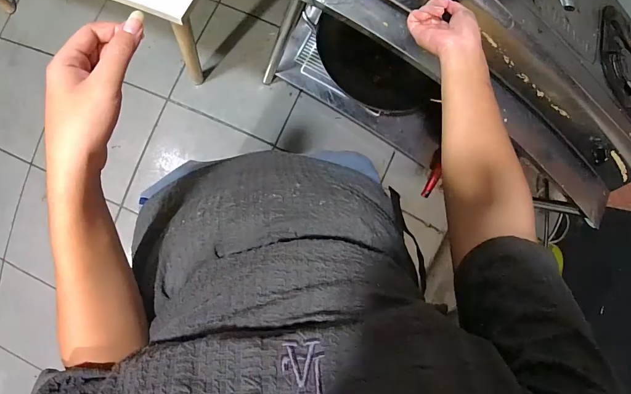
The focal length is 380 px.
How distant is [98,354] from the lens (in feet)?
0.872

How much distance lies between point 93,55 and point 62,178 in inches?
3.96

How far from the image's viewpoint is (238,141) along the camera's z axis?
4.350 feet

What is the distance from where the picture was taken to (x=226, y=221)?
34.0 cm

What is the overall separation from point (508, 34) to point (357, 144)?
34.00 inches

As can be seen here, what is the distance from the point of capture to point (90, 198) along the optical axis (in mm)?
250

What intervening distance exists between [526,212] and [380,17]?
39.1 cm

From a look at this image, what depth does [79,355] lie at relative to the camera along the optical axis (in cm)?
26.3

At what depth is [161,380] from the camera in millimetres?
193

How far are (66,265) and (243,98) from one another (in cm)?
112.8

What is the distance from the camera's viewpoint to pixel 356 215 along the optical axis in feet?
1.218

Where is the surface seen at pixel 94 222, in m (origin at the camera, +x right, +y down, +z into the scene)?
(-0.169, 0.017, 0.257)

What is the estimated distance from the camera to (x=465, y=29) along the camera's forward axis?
1.344ft

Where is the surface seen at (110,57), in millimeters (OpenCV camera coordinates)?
(-138, -102, 223)

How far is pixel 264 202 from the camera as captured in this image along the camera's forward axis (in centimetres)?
35.5

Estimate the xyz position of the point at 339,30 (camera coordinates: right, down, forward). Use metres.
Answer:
(0.088, -0.522, 1.112)
